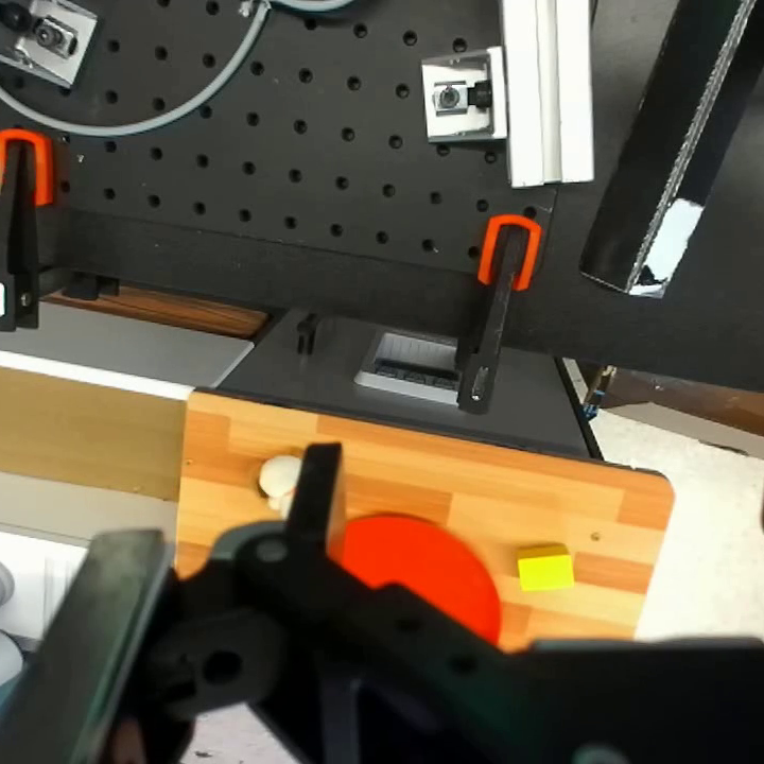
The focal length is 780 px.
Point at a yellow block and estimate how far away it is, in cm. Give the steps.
Pixel: (541, 560)
Endpoints: (517, 570), (572, 564)
Size in pixels = √((572 - 517)² + (570 - 564)²) = 55 px
True size ≈ 4.4 cm
Depth = focal length × true size / size in pixels = 780 × 4.4 / 55 = 62.4 cm
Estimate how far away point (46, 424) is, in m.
0.739
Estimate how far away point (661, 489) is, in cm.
60.8
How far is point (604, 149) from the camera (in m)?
0.409
